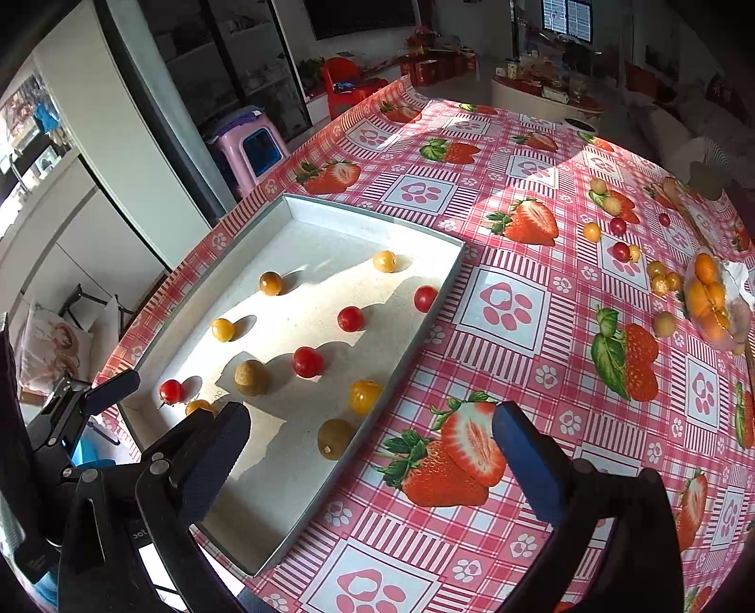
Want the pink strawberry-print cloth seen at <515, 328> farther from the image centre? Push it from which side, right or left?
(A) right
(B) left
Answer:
B
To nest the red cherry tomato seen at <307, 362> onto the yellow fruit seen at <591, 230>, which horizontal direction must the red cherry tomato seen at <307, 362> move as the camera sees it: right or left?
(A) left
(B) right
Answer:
B
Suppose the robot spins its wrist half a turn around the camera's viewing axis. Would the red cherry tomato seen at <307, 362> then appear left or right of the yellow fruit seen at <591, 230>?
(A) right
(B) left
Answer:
A
